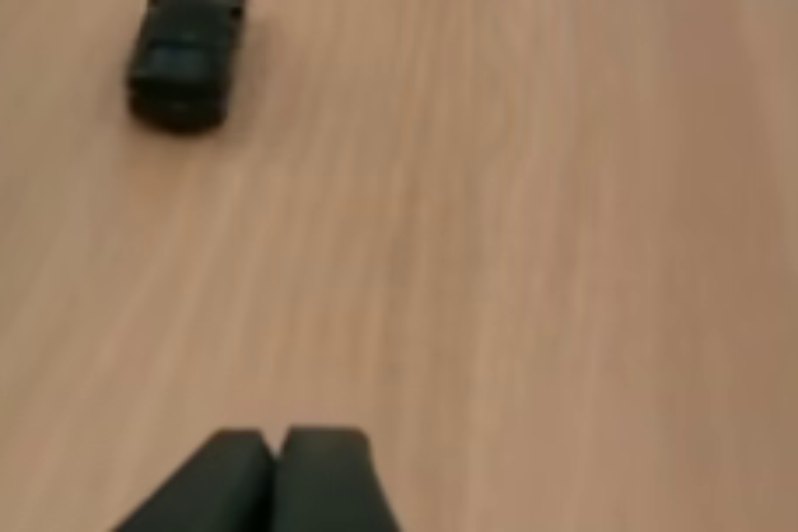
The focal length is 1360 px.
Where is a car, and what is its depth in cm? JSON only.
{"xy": [187, 47], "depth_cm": 36.3}
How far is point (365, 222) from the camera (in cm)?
34.8
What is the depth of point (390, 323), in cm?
32.0
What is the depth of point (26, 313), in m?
0.303
